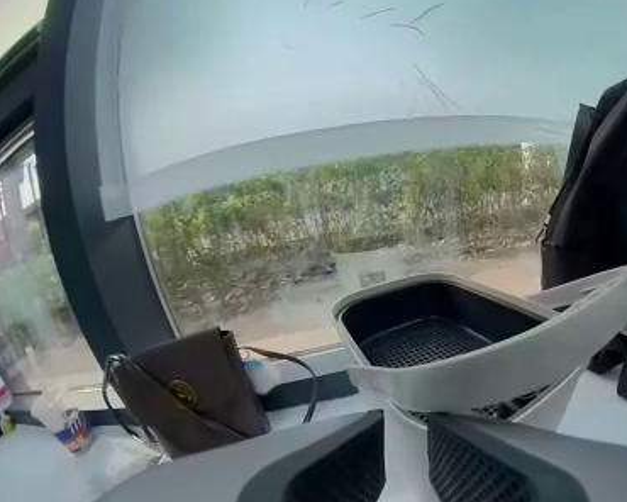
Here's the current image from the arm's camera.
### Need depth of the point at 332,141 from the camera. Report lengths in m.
About 0.377 metres.

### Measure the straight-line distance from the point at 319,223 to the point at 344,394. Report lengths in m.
About 0.285 metres.

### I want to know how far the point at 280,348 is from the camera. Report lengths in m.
About 0.474 metres.

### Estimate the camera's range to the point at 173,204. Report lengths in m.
About 0.424 metres.

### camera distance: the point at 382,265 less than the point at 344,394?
No.

